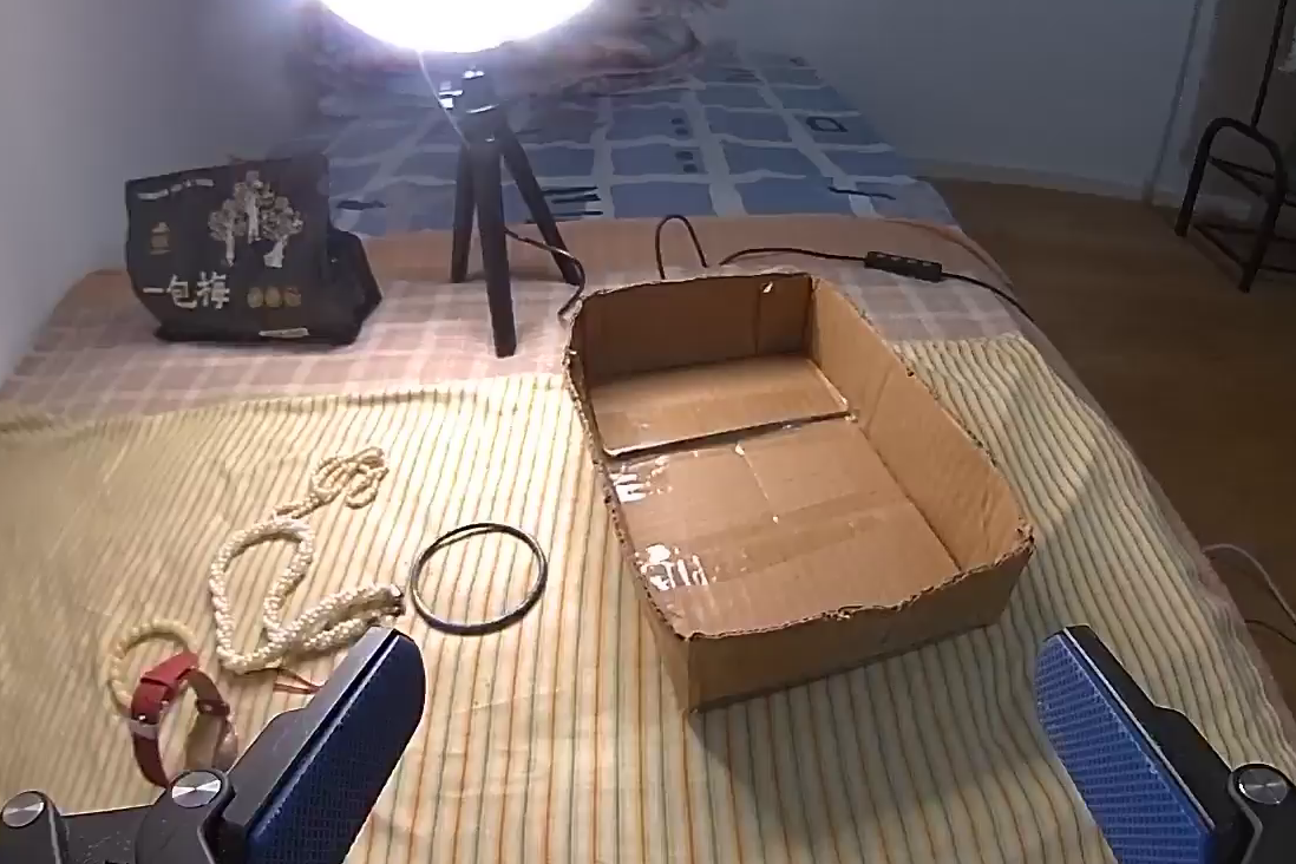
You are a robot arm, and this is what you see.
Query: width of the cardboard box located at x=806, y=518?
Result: 18.2 cm.
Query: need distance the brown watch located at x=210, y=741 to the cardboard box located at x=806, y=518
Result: 32.2 cm.
